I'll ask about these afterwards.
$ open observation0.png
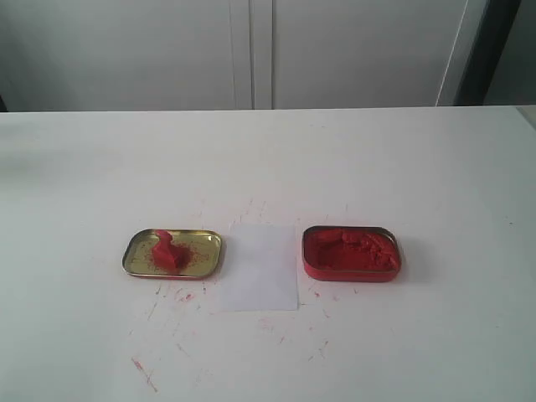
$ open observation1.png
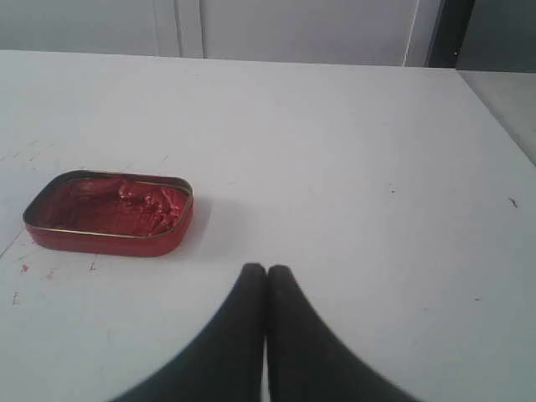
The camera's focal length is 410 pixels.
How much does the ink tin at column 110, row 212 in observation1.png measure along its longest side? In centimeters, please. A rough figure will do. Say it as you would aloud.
Thirteen centimetres
